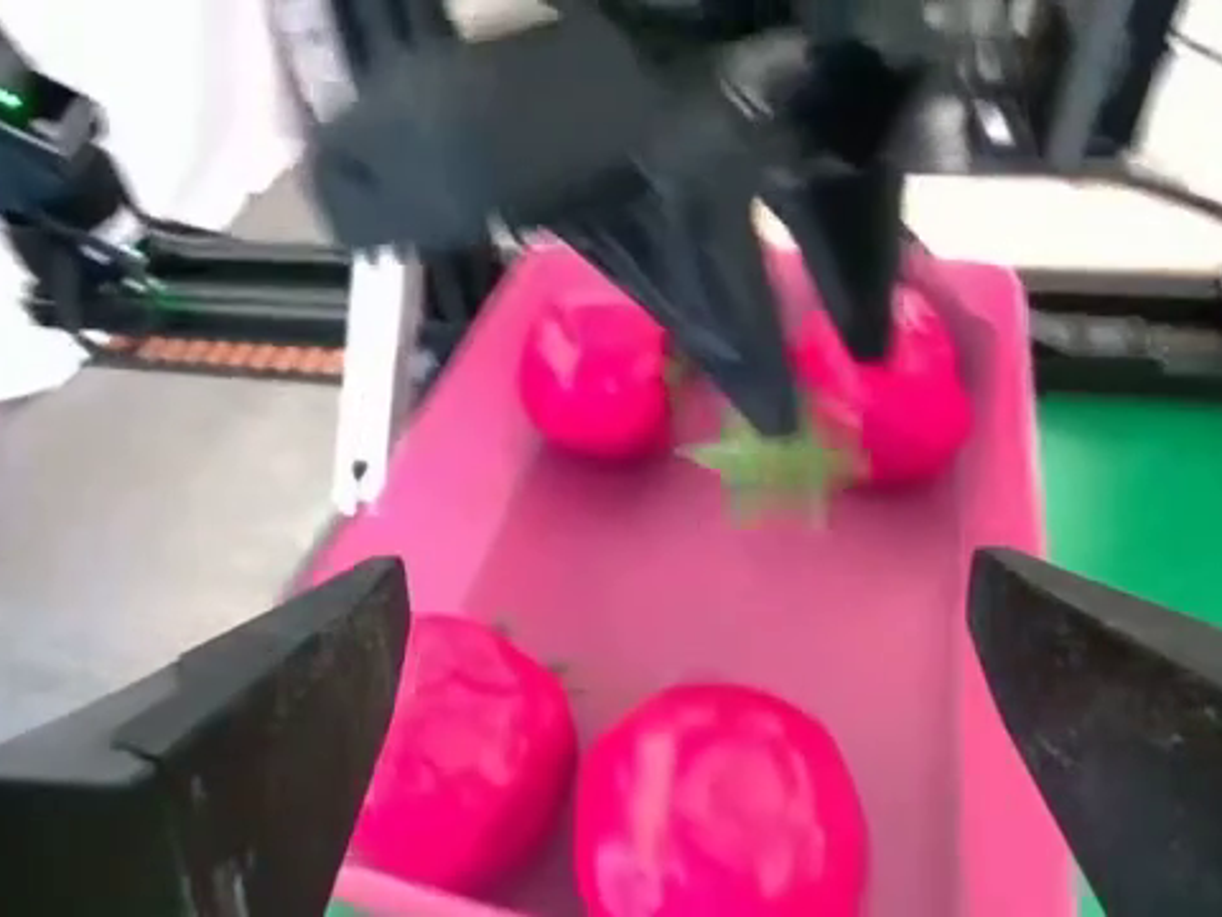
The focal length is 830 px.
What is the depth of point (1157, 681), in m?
0.074
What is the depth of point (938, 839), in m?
0.227
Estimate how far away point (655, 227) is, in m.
0.175
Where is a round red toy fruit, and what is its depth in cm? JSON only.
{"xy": [719, 816], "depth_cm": 17.8}
